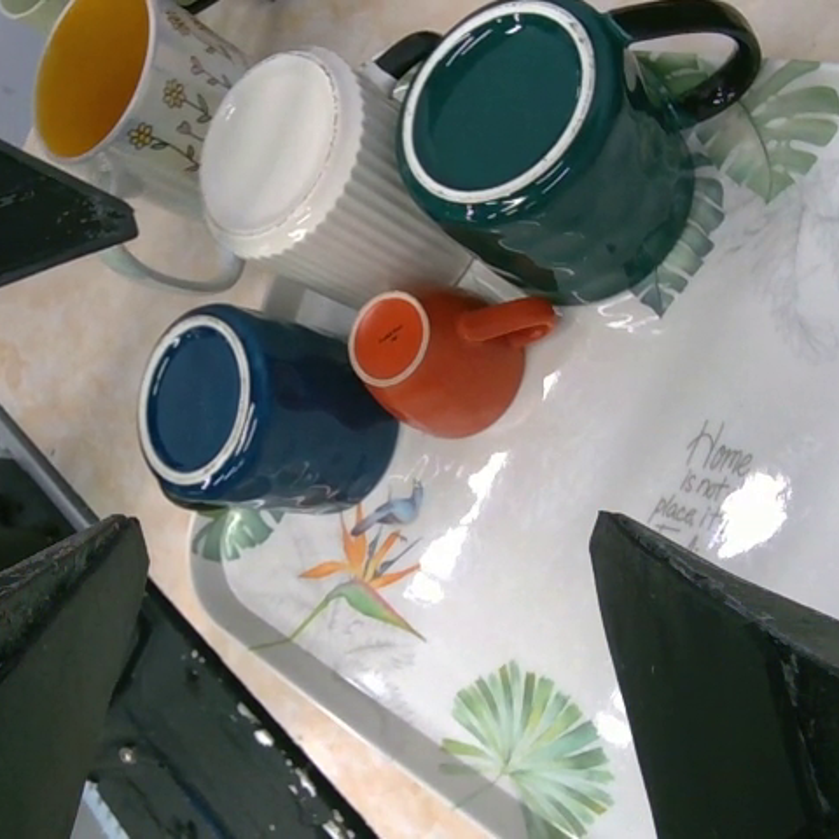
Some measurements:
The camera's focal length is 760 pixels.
1. Which is closer to the tips of the gripper's fingers, the white ribbed mug @ 312,210 or the floral mug @ 152,48?
The white ribbed mug.
2. In what sideways direction, relative to this photo, does the orange cup have to be moved to line up with the gripper?
Left.
3. Up or down in the image: which way must the white ribbed mug @ 312,210 move to reach the orange cup?
Down.
